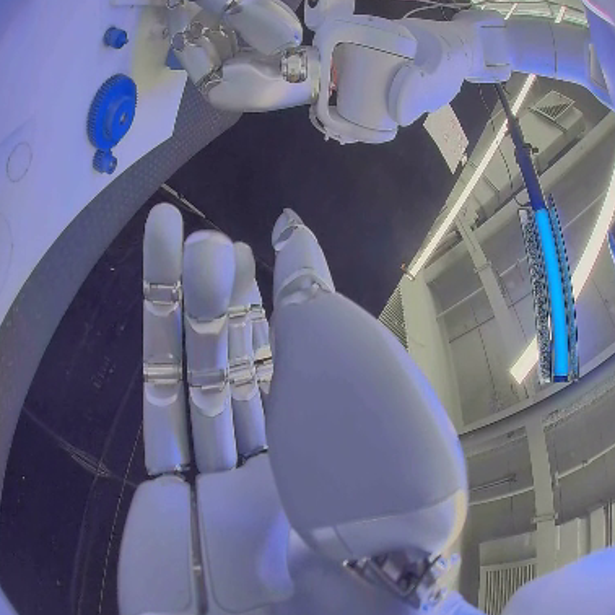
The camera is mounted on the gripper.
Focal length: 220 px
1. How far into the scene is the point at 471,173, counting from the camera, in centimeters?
189.0 centimeters.
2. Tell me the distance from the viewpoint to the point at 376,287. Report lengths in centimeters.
123.5 centimeters.
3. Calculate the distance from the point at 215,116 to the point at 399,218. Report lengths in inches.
38.2 inches.
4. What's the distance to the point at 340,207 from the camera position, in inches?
40.5 inches.
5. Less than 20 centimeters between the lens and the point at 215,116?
No.
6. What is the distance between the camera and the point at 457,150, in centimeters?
94.3 centimeters.
